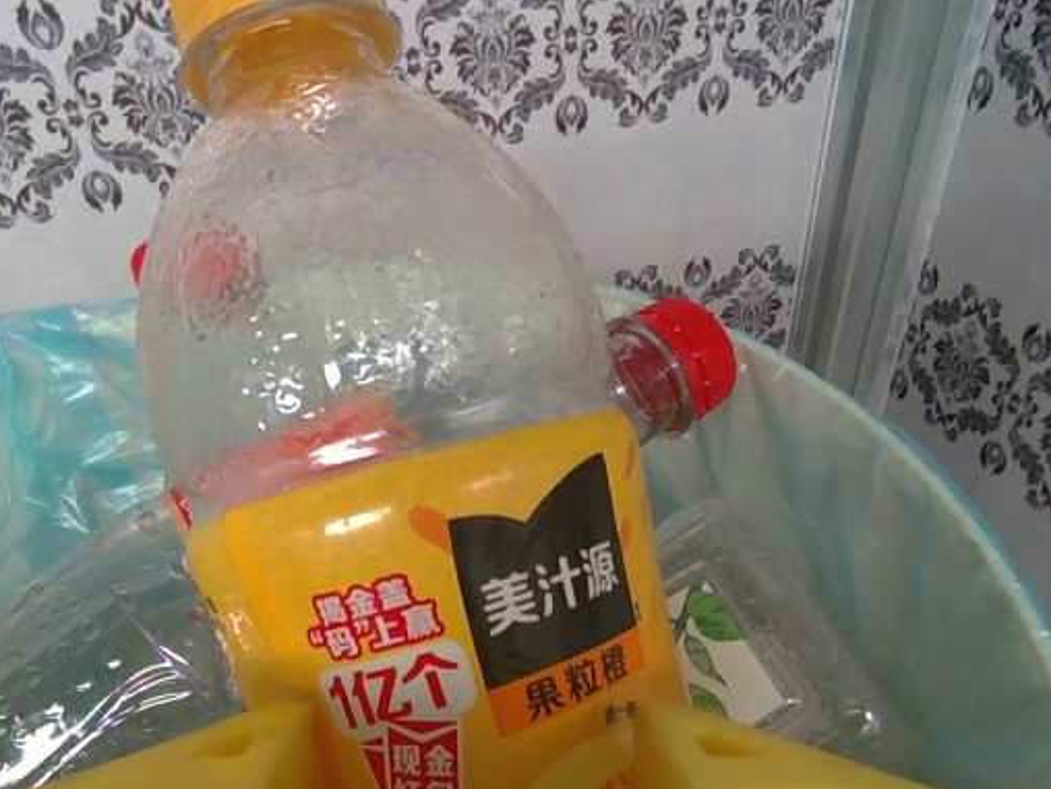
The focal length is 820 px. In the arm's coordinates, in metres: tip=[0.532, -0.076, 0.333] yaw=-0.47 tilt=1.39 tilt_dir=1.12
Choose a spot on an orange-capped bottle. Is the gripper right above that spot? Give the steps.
Orange-capped bottle: at (412, 493)
Spot straight below the gripper: (479, 747)
Gap right in the picture ≈ -0.004 m
Gap up in the picture ≈ 0.010 m
Picture right, in the arm's axes = (cos(yaw), sin(yaw)) = (cos(-0.47), sin(-0.47)) = (0.892, -0.453)
Picture up, in the arm's axes = (-sin(yaw), cos(yaw)) = (0.453, 0.892)
Move = gap right × picture right + gap up × picture up = -0.004 × (0.892, -0.453) + 0.010 × (0.453, 0.892) = (0.001, 0.011) m
New position = tip + move = (0.532, -0.076) + (0.001, 0.011) = (0.533, -0.065) m
Distance to move = √(0.001² + 0.011²) = 0.011 m
Lined up (within 0.02 m)? 0.011 < 0.02, so yes
